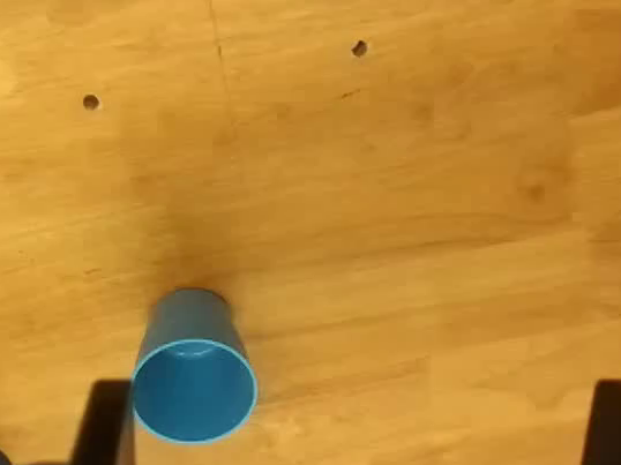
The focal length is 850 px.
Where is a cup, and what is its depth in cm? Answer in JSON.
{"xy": [194, 384], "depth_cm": 56.0}
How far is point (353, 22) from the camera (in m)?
0.48
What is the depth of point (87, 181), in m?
0.53
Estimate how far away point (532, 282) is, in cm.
56.7
